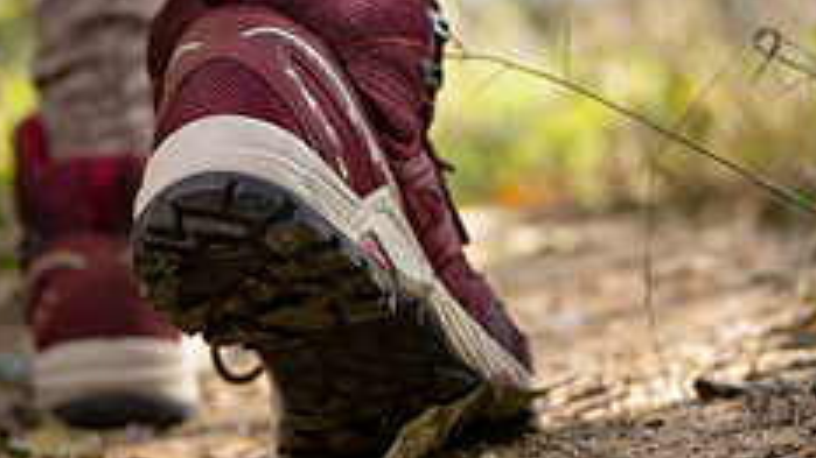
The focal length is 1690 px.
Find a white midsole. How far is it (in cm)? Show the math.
Pixel: (337, 208)
Edge pixels: (180, 127), (530, 375)
Span in pixels = √((530 - 180)² + (375 - 127)²) = 429 px
Physical span ≈ 16.3 cm
Distance from the camera = focal length · physical span / span in pixels = 1690 · 16.3 / 429 = 64.2 cm
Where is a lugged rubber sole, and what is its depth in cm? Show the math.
Pixel: (295, 312)
Edge pixels: (155, 194), (418, 414)
Span in pixels = √((418 - 155)² + (414 - 194)²) = 343 px
Physical span ≈ 13.2 cm
Distance from the camera = focal length · physical span / span in pixels = 1690 · 13.2 / 343 = 65.0 cm
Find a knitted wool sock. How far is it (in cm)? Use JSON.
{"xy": [99, 12], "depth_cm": 93.6}
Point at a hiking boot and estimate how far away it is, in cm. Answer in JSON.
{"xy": [316, 194], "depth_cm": 64.2}
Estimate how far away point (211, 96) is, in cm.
65.1
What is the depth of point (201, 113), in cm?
64.8
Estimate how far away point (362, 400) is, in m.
0.710
